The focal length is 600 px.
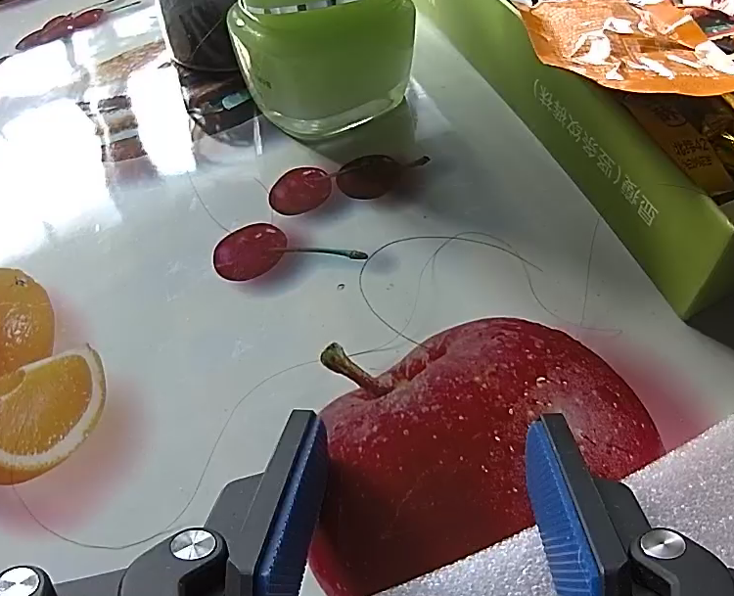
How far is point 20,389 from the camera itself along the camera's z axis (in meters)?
0.141

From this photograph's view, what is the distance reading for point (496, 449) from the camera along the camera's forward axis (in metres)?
0.128

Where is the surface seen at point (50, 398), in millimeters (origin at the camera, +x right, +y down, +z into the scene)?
(-82, 26, 139)

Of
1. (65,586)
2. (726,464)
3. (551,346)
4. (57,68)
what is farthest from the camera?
(57,68)

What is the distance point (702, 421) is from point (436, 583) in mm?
74

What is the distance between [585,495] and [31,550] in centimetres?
12.1

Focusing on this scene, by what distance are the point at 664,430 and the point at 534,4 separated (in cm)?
14.0

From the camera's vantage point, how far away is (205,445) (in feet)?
0.432

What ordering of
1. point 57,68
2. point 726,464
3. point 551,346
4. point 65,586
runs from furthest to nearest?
point 57,68, point 551,346, point 726,464, point 65,586

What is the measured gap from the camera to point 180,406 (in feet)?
0.451

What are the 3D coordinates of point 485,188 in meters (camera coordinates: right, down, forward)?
(0.035, -0.032, 0.172)

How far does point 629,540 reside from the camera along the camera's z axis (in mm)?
75

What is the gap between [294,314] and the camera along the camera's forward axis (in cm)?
15.1

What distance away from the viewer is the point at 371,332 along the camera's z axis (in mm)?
147

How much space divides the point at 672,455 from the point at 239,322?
10.8 cm

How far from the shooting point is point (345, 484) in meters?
0.125

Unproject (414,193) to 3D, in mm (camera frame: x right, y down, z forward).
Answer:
(14, -30, 172)

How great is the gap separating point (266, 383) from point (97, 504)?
0.166 ft

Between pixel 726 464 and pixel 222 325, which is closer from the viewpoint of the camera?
pixel 726 464

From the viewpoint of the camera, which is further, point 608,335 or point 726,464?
point 608,335

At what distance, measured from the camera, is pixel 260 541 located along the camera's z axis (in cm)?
7.9

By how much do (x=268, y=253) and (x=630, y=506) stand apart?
0.113 m
